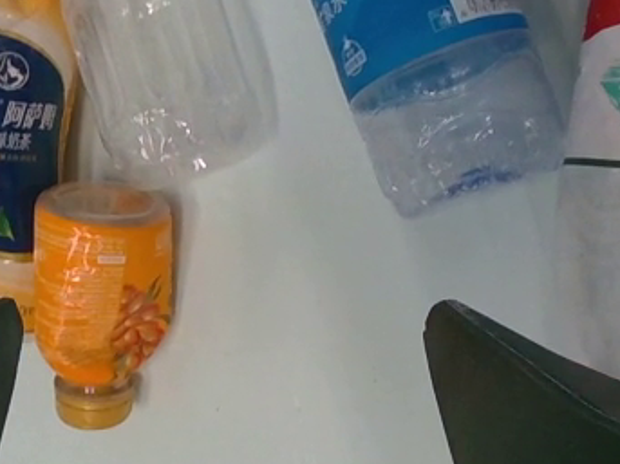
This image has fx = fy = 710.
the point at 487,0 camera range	0.221 meters
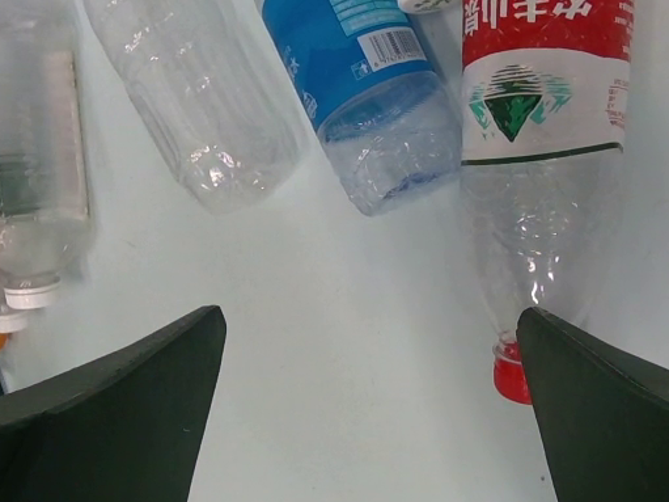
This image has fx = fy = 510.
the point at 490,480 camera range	0.277 meters
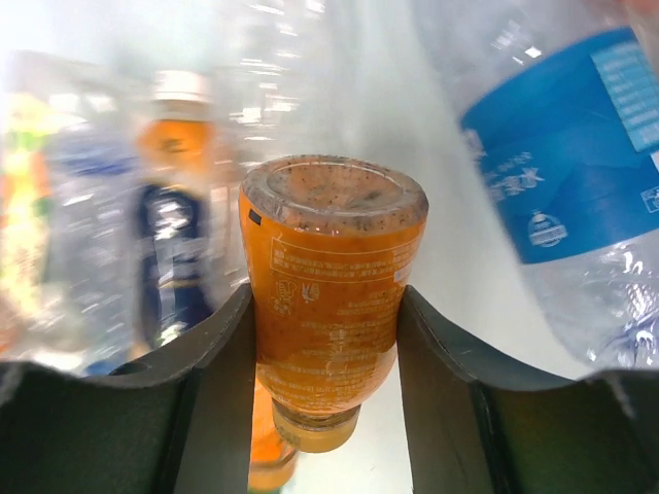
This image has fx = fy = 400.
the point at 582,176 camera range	0.125 meters
